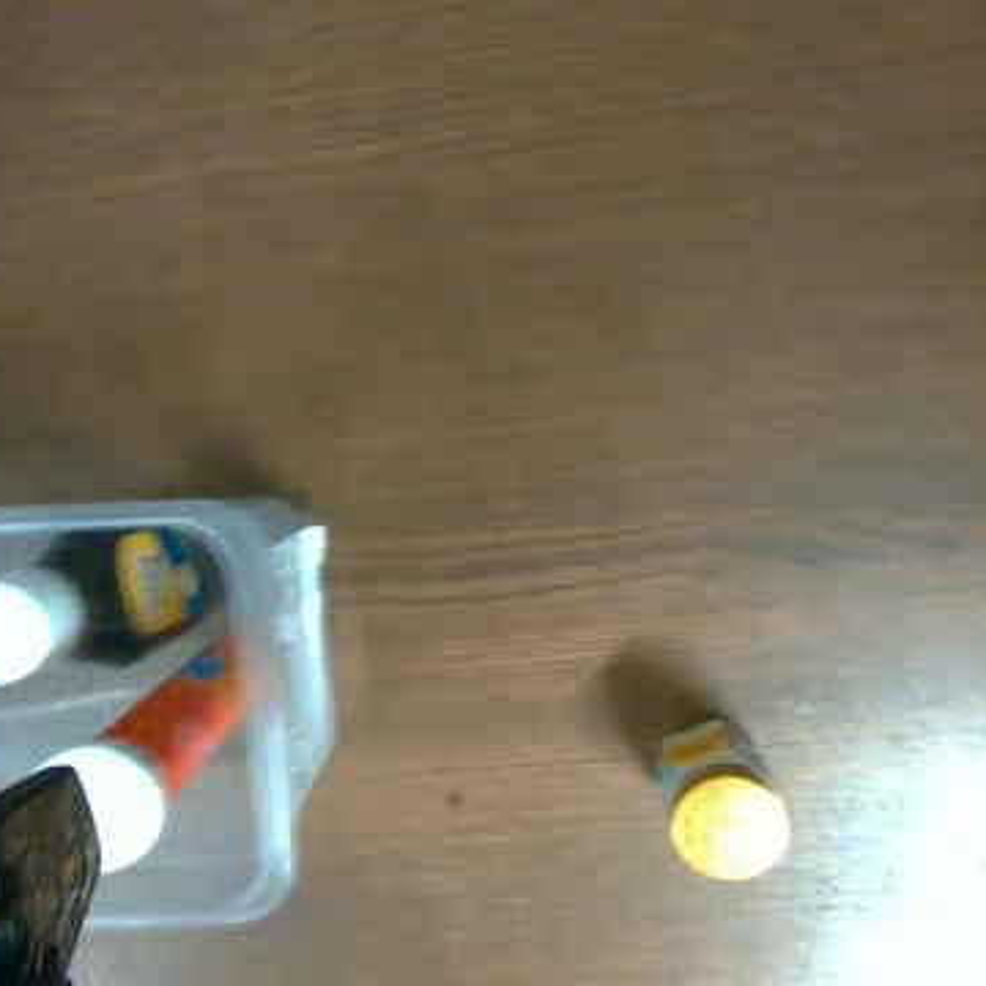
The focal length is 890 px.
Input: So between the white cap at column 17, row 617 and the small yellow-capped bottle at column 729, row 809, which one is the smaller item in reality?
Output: The white cap
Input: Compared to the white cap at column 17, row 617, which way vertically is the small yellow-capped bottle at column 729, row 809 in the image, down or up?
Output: Down
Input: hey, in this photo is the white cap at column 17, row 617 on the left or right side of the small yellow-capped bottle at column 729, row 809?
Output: Left
